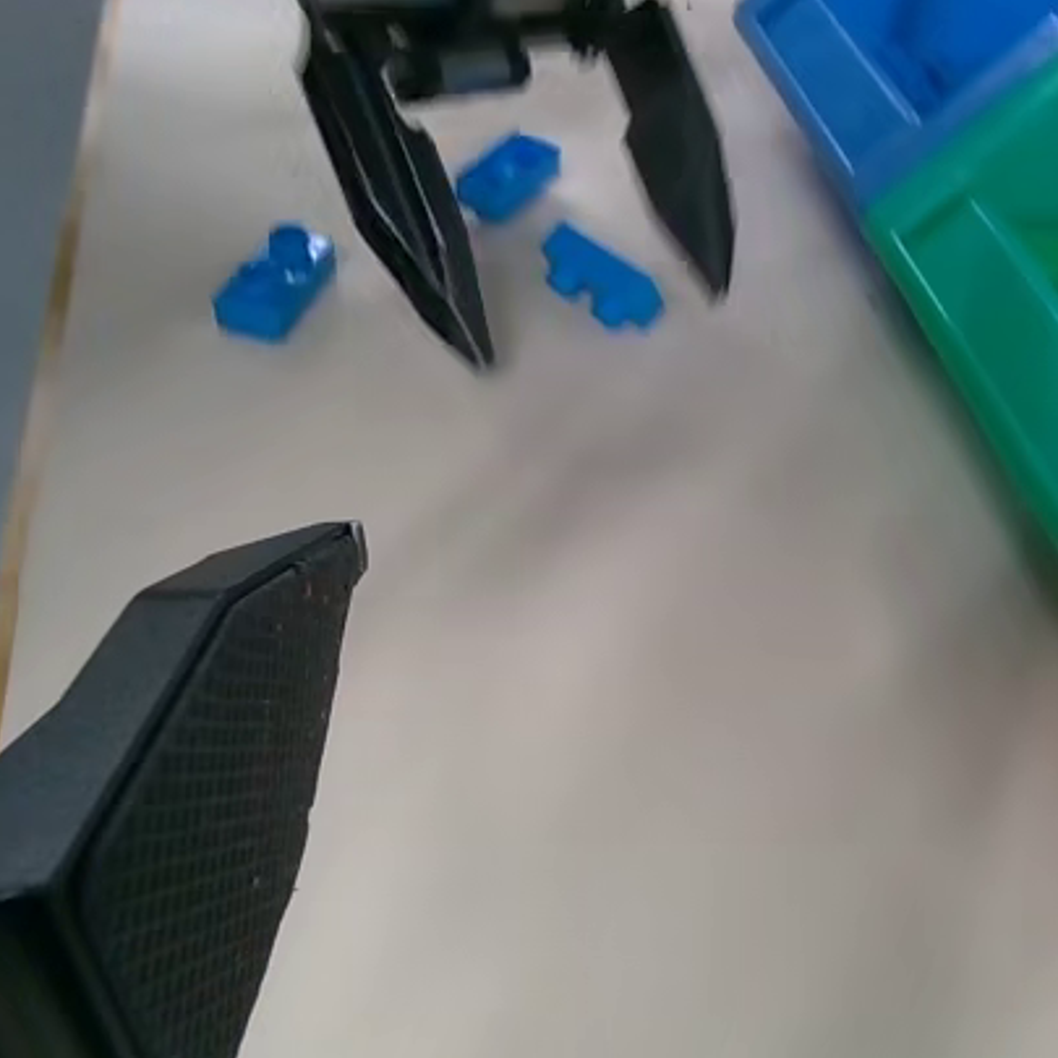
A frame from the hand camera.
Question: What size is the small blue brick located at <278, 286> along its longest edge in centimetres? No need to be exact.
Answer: 3

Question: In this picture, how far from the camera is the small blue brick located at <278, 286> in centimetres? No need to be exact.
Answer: 23

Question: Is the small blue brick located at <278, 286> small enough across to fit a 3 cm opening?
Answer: yep

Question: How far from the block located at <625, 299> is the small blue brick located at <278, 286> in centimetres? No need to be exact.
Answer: 8

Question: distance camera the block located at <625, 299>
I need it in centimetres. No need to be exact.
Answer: 26

